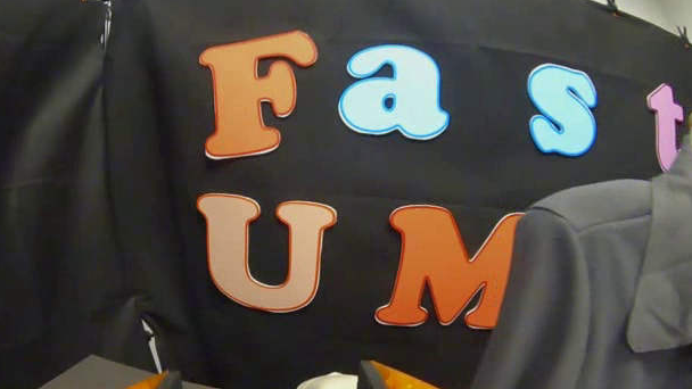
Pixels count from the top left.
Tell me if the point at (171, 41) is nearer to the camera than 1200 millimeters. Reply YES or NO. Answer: YES
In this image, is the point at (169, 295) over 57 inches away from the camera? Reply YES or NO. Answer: NO
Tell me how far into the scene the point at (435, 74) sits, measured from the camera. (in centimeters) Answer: 80.7 centimeters
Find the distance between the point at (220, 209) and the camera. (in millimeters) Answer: 881 millimeters
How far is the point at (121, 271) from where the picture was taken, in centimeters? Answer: 89.8 centimeters
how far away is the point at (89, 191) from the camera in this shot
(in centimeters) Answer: 80.4 centimeters
